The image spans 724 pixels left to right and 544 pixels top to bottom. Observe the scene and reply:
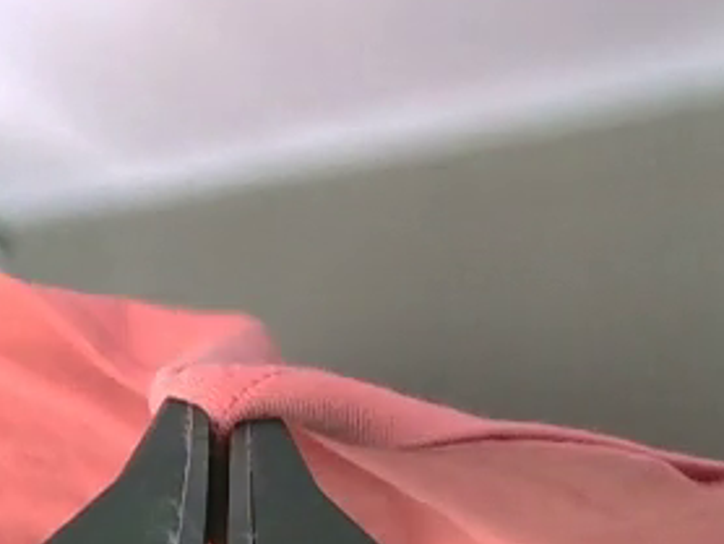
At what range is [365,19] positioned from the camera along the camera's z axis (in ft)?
1.945

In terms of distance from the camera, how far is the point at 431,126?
2.305 feet

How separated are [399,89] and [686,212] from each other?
0.620 feet

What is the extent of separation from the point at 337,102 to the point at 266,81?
0.050m

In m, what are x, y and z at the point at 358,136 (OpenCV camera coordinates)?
(-0.004, -0.096, 0.732)

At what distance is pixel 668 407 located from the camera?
568mm

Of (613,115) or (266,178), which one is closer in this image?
(613,115)

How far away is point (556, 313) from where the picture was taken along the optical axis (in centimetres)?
62.6

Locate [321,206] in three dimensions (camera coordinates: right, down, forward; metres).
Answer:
(-0.032, -0.048, 0.765)

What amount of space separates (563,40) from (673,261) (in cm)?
13.9

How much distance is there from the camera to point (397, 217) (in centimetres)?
72.1

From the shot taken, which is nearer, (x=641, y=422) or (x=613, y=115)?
(x=641, y=422)

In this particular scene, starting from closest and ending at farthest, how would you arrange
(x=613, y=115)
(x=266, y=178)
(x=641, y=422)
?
(x=641, y=422), (x=613, y=115), (x=266, y=178)

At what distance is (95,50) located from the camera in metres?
0.652

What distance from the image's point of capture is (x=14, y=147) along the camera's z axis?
2.632 ft

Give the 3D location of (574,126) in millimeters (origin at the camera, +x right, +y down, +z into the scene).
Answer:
(132, -92, 667)

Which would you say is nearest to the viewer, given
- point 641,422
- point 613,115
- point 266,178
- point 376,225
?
point 641,422

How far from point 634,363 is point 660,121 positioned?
151mm

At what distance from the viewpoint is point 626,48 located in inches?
23.43

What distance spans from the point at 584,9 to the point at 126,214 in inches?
18.65

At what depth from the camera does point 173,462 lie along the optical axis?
0.108 m

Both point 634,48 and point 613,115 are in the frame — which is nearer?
point 634,48

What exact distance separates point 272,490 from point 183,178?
29.48 inches
